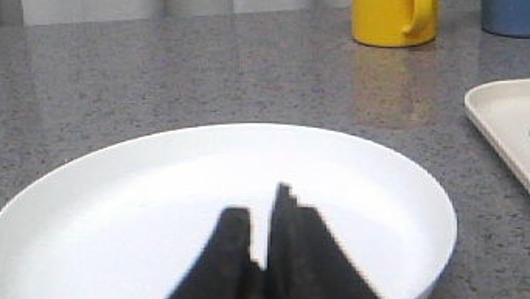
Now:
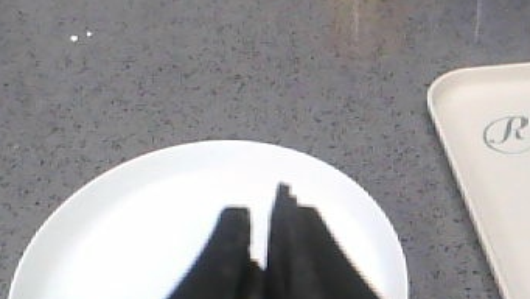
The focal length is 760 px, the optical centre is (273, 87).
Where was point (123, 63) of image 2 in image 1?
[139, 96]
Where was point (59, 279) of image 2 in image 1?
[46, 238]
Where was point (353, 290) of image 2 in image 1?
on the gripper
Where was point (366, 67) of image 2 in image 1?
[395, 94]
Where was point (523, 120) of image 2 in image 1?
out of view
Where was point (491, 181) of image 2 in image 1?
out of view
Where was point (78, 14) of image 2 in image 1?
[97, 68]
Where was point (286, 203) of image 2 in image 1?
on the gripper
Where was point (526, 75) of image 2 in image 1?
out of view
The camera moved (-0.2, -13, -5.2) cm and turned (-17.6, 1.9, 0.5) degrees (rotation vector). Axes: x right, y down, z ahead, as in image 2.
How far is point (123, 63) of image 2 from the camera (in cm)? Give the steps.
Same point in image 1: (139, 96)
Lens distortion: small
With the camera's turn undone = (139, 96) rotated by (17.6, -1.9, -0.5) degrees = (105, -144)
Shift in y = -144 - 63 = -207 px
Pixels from centre = -144 - 87 = -231 px
Depth = (focal length * move down - pixels from centre * move ahead) / shift = (760 * (-13) - (-231) * (-5.2)) / (-207) = (-9880 - 1201.2) / (-207) = -11081.2 / (-207) = 53.5 cm
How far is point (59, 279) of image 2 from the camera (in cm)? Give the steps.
Same point in image 1: (46, 238)
Lens distortion: small
With the camera's turn undone = (46, 238) rotated by (17.6, -1.9, -0.5) degrees = (22, 5)
Shift in y = 5 - 279 = -274 px
Pixels from centre = 5 - 87 = -82 px
Depth = (focal length * move down - pixels from centre * move ahead) / shift = (760 * (-13) - (-82) * (-5.2)) / (-274) = (-9880 - 426.4) / (-274) = -10306.4 / (-274) = 37.6 cm
